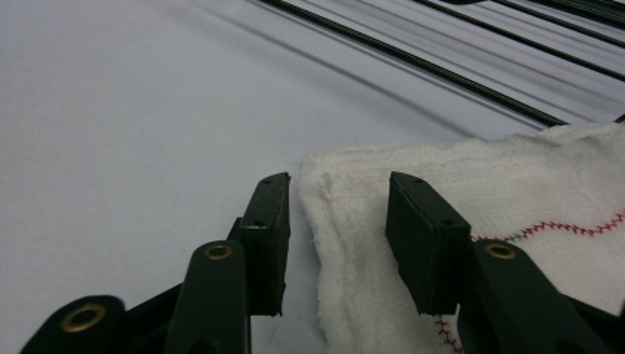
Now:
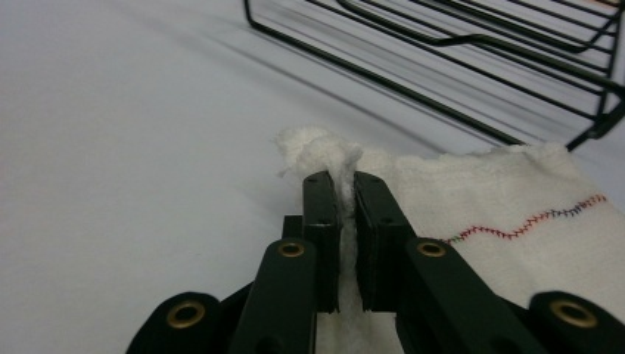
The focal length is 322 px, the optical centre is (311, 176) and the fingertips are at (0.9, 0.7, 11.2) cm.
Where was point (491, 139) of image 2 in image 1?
[526, 119]
